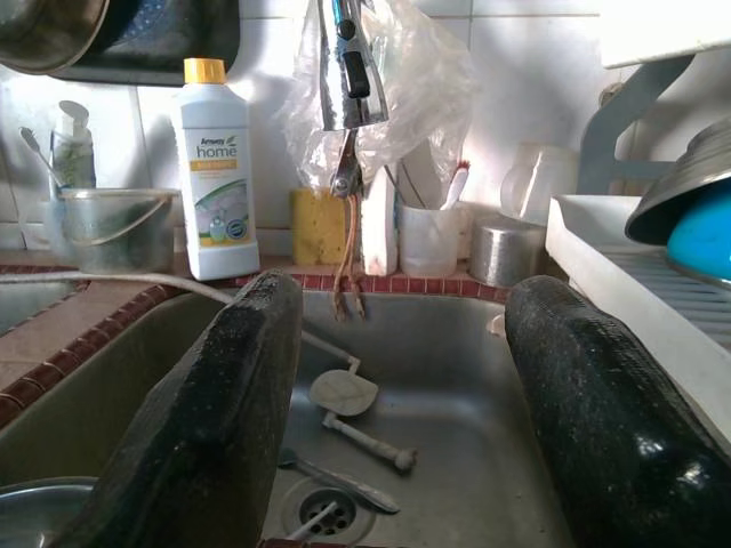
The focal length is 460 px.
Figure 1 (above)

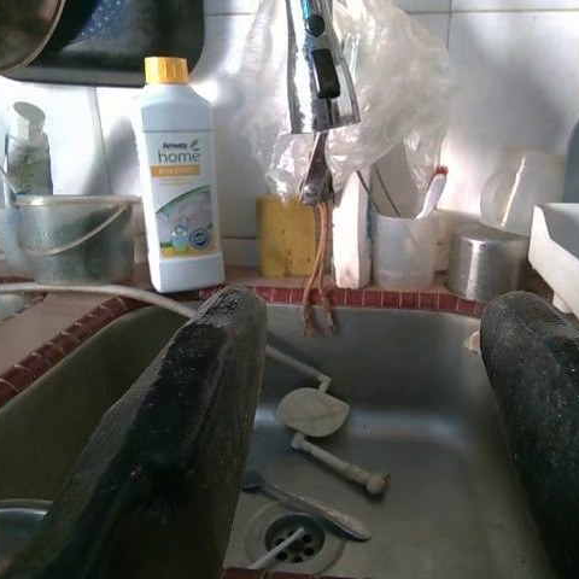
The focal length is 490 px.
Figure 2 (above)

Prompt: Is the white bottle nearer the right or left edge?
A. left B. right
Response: A

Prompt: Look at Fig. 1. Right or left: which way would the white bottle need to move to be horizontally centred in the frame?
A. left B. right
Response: B

